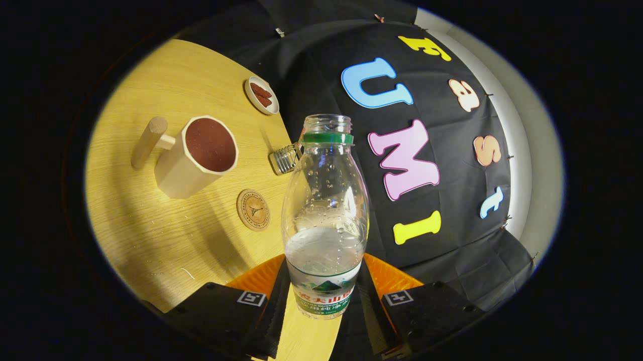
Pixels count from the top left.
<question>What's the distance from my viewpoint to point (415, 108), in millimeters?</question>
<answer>576 mm</answer>
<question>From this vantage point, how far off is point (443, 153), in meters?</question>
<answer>0.603 m</answer>
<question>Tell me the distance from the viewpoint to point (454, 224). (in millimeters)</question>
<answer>670 mm</answer>
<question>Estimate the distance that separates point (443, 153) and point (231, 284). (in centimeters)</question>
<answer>83.8 cm</answer>
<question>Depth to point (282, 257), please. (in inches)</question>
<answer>5.1 in</answer>
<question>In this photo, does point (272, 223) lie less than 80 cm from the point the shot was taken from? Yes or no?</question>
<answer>yes</answer>
